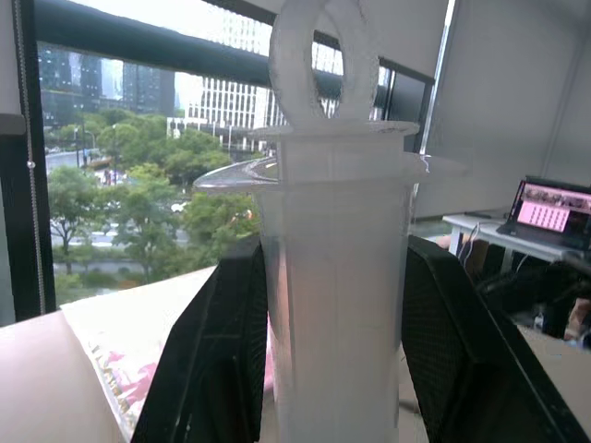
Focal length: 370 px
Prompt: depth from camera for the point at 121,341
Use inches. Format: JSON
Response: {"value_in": 16.3}

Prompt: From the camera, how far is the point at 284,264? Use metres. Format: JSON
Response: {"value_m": 0.083}

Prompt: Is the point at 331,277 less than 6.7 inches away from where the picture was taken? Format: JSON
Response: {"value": true}

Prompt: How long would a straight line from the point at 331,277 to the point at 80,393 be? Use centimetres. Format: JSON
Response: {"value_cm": 38.7}

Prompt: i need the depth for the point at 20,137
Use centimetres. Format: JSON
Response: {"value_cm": 62.0}

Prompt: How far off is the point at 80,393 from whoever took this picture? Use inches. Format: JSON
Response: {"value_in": 14.1}

